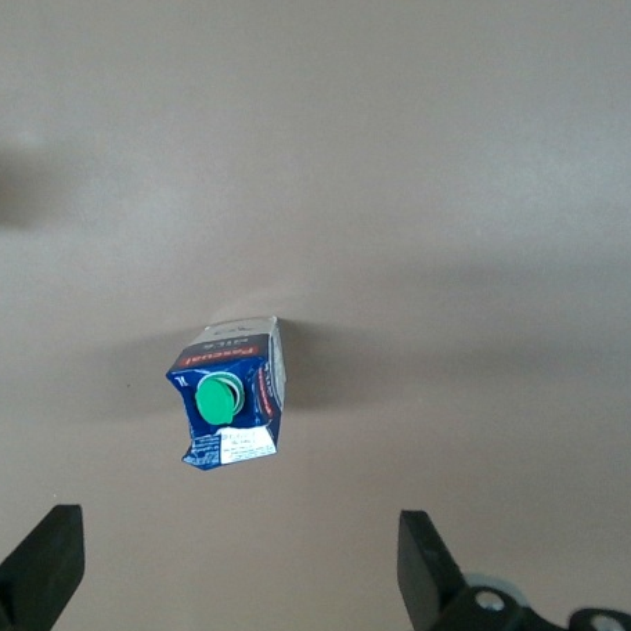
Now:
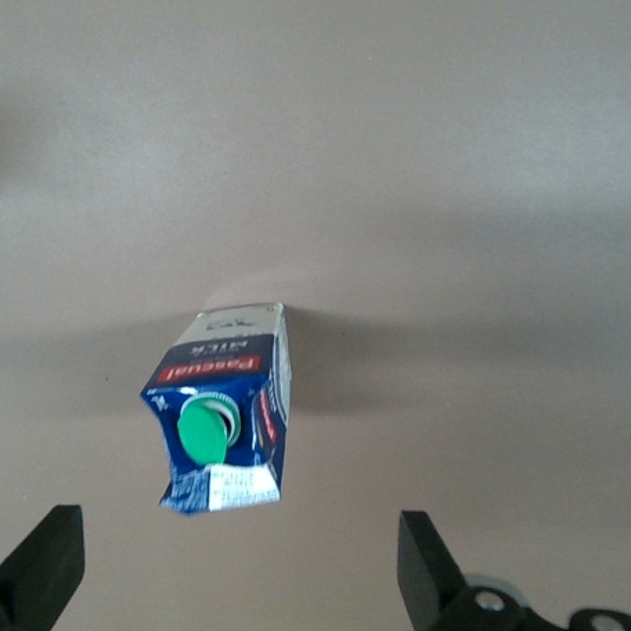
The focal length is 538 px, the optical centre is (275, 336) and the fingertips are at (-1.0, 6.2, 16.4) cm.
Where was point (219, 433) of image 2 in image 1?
[228, 399]
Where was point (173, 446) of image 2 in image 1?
[192, 413]
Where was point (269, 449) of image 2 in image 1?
[267, 417]
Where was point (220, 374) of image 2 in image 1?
[227, 358]
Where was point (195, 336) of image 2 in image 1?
[205, 339]
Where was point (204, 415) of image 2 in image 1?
[216, 386]
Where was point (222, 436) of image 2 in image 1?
[230, 402]
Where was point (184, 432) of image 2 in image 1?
[201, 401]
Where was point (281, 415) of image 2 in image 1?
[276, 400]
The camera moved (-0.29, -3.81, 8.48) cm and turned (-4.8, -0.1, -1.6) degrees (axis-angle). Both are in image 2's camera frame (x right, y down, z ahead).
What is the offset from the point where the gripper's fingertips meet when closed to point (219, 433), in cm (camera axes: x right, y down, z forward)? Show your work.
Match in image 1: (228, 399)
Lens distortion: small
Without the rotation = (228, 399) rotated by (4.8, 0.1, 1.6) degrees = (228, 352)
Disparity in y = 352 - 433 = -81 px
Pixels from centre = 352 - 336 = 16 px
Depth = (focal length * move down - pixels from centre * move ahead) / disparity = (538 * (-3.81) - 16 * 8.48) / (-81) = (-2049.78 - 135.68) / (-81) = -2185.46 / (-81) = 27.0 cm
Right of the camera = (x - centre x) * depth / focal length = (219 - 275) * 27.0 / 538 = -2.8 cm
Down from the camera = (y - centre y) * depth / focal length = (433 - 336) * 27.0 / 538 = 4.9 cm
Offset = (right, down, depth) - fingertips = (-2.8, 4.9, 27.0) - (-1.0, 6.2, 16.4) = (-1.8, -1.3, 10.6) cm
If I closed now, would that point be between the fingertips? no
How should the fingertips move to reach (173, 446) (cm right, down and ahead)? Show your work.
Match in image 1: (192, 413)
Lens distortion: small
Without the rotation = (192, 413) rotated by (4.8, 0.1, 1.6) degrees = (192, 365)
Disparity in y = 365 - 446 = -81 px
Pixels from centre = 365 - 336 = 29 px
Depth = (focal length * move down - pixels from centre * move ahead) / disparity = (538 * (-3.81) - 29 * 8.48) / (-81) = (-2049.78 - 245.92) / (-81) = -2295.7 / (-81) = 28.3 cm
Right of the camera = (x - centre x) * depth / focal length = (173 - 275) * 28.3 / 538 = -5.4 cm
Down from the camera = (y - centre y) * depth / focal length = (446 - 336) * 28.3 / 538 = 5.8 cm
Offset = (right, down, depth) - fingertips = (-5.4, 5.8, 28.3) - (-1.0, 6.2, 16.4) = (-4.4, -0.4, 11.9) cm
If I closed now, would that point be between the fingertips? no
